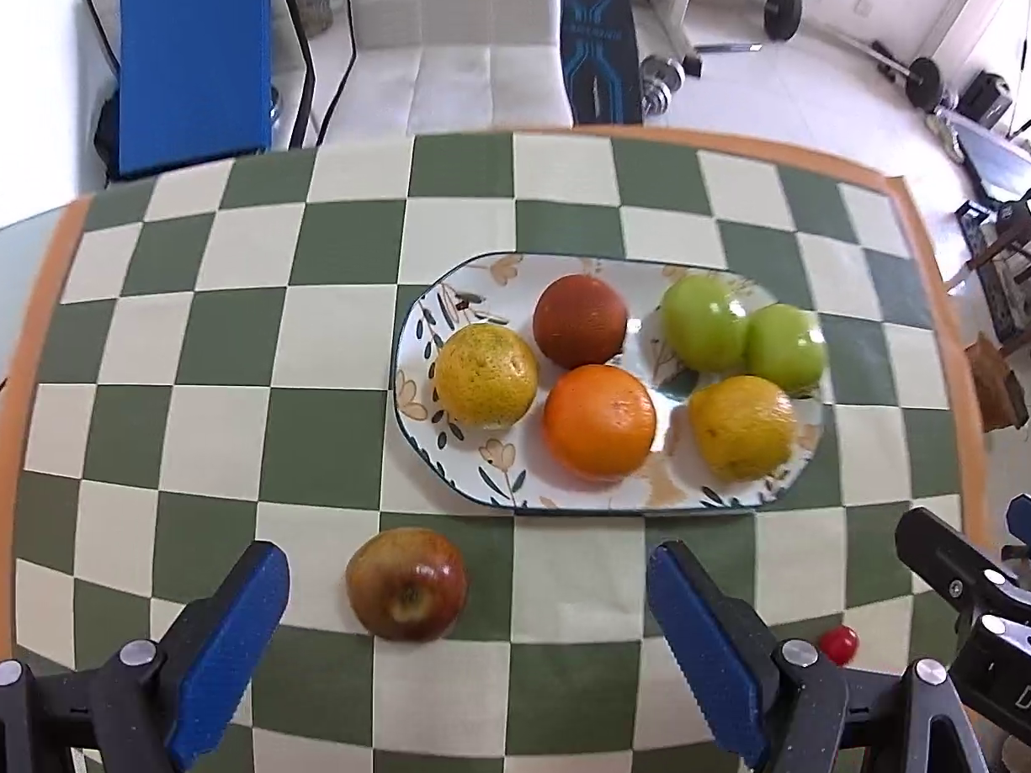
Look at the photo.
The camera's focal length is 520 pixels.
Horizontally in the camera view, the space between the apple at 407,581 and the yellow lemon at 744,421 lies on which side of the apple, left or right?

right

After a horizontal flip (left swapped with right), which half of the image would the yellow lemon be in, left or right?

left

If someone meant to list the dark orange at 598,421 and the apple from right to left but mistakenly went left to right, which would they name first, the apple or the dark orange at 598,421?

the apple

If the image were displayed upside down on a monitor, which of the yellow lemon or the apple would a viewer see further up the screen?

the apple

